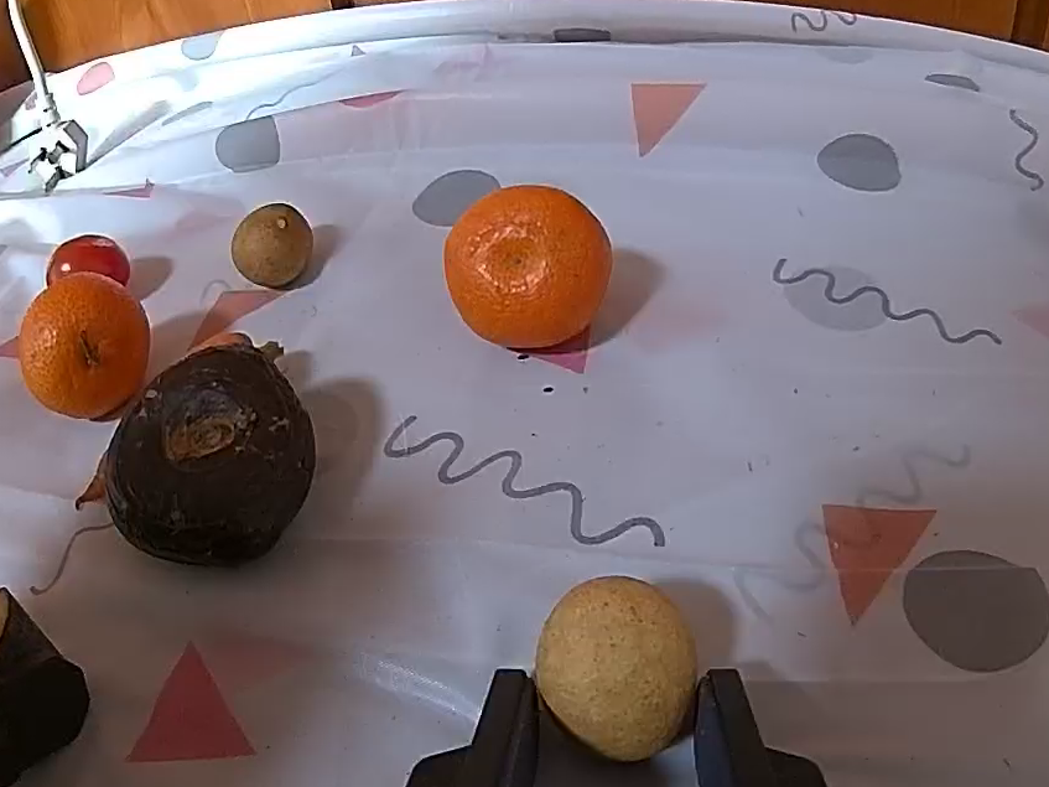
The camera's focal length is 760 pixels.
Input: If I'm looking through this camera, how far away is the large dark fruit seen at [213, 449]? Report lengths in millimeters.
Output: 136 millimeters.
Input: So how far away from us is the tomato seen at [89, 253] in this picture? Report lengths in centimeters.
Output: 19.8 centimeters.
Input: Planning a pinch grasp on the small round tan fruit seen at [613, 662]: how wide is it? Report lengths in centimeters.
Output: 2.5 centimeters.
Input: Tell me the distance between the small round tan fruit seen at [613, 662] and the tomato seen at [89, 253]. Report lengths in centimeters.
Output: 21.8 centimeters.
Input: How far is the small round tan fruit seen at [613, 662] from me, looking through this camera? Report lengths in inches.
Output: 4.3 inches.
